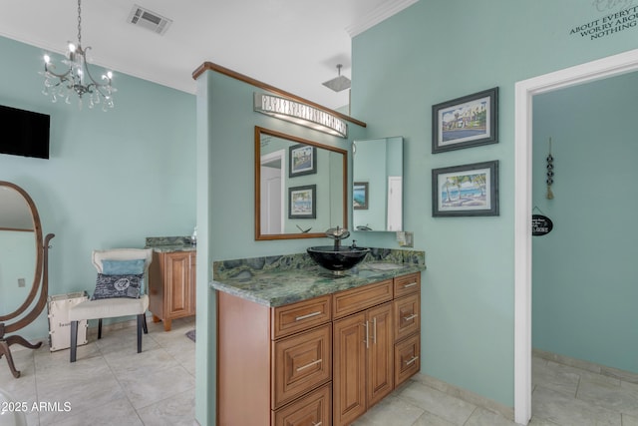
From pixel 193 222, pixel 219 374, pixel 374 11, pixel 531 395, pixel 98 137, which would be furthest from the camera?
pixel 193 222

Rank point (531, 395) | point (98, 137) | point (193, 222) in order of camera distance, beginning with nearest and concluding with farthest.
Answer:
1. point (531, 395)
2. point (98, 137)
3. point (193, 222)

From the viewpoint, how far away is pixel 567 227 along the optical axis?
9.16 feet

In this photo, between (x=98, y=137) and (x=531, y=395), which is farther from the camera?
(x=98, y=137)

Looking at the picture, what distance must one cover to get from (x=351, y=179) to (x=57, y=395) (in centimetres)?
291

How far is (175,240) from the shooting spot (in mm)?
4191

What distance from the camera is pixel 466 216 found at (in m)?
2.28

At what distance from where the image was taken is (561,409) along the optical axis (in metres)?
2.14

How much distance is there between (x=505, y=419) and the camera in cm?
203

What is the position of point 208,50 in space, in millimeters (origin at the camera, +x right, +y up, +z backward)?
(-1251, 1845, -3424)

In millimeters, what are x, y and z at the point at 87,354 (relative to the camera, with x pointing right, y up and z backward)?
(-2285, -1396, -2973)

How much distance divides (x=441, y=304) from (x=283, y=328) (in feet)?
4.85

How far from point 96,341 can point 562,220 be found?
4.92m

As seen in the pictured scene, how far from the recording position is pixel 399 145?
2.61 meters

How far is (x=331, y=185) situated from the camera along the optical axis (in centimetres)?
272

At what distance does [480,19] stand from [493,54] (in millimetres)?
302

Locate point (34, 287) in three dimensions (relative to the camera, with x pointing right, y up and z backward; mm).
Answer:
(-2876, -756, -3047)

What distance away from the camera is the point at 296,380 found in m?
1.57

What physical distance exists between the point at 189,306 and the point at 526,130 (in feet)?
12.7

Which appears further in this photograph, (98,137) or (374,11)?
(98,137)

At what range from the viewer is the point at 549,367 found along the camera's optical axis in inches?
108

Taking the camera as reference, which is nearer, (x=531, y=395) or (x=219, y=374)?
(x=219, y=374)

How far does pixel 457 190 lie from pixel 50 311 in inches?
158
